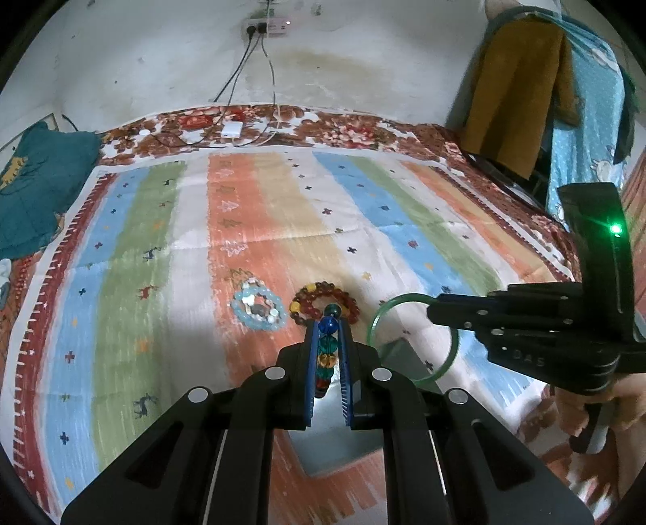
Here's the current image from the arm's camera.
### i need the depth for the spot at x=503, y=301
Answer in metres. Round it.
Maybe 0.15 m.

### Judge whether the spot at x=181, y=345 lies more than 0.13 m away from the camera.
Yes

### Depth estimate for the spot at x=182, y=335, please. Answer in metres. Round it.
I'd say 0.25 m.

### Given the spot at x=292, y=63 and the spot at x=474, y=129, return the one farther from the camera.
It would be the spot at x=474, y=129.

